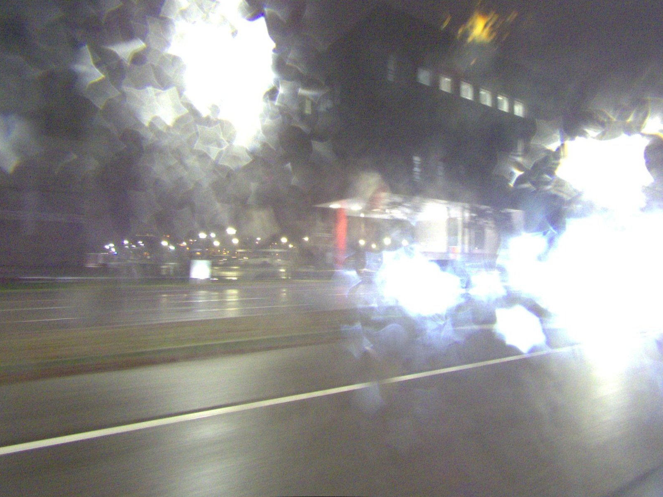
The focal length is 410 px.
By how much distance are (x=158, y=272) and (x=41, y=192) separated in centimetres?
2052

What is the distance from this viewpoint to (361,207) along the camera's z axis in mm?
30380

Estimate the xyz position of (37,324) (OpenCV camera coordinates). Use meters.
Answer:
(-5.55, 1.39, 7.60)

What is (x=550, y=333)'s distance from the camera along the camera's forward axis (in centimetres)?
778

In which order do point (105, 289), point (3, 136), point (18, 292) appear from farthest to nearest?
point (3, 136) > point (105, 289) > point (18, 292)

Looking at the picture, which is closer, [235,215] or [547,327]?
[547,327]

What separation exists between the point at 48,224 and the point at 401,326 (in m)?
41.2

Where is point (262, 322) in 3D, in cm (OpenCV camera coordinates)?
(-120, 124, 708)

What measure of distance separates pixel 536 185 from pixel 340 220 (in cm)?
2498

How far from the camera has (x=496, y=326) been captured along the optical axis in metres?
8.49

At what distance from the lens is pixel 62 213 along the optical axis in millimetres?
38444

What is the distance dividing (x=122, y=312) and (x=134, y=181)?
11.5 m

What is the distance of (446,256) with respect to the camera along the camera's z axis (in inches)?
1625

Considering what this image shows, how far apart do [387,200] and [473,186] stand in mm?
11791

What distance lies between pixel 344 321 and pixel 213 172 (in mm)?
17819

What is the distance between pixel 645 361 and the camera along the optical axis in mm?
19673

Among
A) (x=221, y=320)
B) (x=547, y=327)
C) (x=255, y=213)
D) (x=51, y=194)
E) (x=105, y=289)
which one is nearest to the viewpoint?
(x=221, y=320)

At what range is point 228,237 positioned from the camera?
29.9 m

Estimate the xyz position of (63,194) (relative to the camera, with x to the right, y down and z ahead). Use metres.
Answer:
(-25.62, -4.96, 38.54)

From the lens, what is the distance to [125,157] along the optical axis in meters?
18.4

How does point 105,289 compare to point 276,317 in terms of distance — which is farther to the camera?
point 105,289

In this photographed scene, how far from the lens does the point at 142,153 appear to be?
63.1 feet

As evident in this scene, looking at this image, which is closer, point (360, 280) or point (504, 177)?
point (360, 280)
